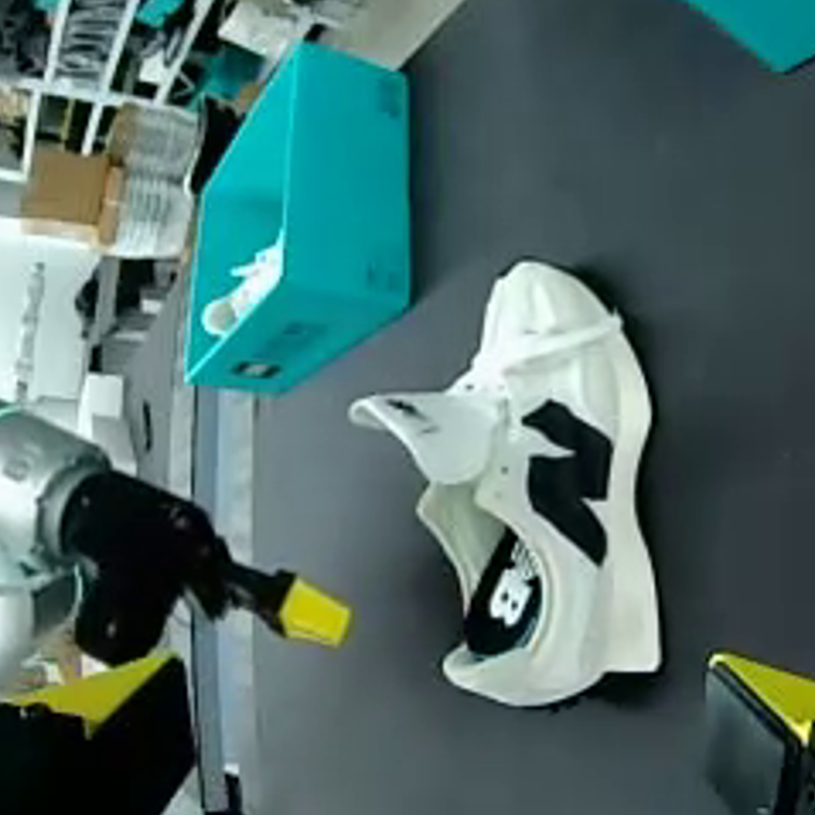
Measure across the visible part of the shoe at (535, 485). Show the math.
Physical size ≈ 14.0 cm
Edge pixels: (427, 525), (642, 447)
Apparent size = √((642 - 427)² + (525 - 447)²) = 229 px
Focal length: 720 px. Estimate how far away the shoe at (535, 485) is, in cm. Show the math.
Distance = focal length · physical size / apparent size = 720 · 14.0 / 229 = 44.0 cm
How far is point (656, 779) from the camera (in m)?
0.39
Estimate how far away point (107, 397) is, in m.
2.41
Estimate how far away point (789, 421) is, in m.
0.35
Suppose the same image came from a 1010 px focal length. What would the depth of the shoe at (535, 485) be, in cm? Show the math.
Distance = focal length · physical size / apparent size = 1010 · 14.0 / 229 = 61.7 cm
